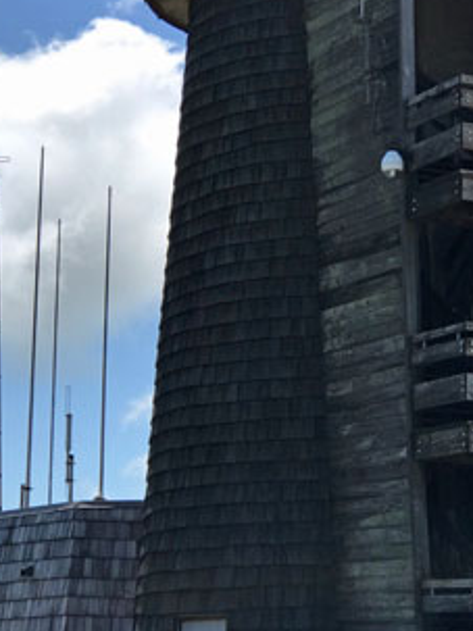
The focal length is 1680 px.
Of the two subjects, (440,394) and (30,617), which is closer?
(440,394)

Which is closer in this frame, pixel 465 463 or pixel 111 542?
pixel 465 463

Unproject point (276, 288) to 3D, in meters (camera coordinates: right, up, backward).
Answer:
(0.61, 0.41, -25.65)

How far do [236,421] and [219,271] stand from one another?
253 centimetres

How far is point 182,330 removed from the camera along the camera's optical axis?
88.3 feet

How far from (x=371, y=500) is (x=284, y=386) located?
7.83 feet

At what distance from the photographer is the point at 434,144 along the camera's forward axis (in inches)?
943

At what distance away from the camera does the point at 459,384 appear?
2255cm

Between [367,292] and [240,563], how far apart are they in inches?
175

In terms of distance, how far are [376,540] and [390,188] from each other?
5.11 m

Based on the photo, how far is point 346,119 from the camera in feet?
84.0

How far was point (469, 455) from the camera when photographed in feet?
74.2

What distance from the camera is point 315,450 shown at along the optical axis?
24.7 metres

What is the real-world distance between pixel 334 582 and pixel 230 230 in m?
5.93

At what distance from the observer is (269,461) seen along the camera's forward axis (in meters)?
25.0

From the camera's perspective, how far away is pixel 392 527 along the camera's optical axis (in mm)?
23482

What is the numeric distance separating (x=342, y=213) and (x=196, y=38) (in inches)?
200

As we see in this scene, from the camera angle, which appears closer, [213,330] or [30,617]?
[213,330]

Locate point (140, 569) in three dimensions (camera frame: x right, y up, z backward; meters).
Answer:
(-1.55, -4.12, -27.25)

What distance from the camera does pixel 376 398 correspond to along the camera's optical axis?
2410 centimetres

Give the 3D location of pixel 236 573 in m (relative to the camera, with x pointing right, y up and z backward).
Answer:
(0.00, -3.83, -24.88)
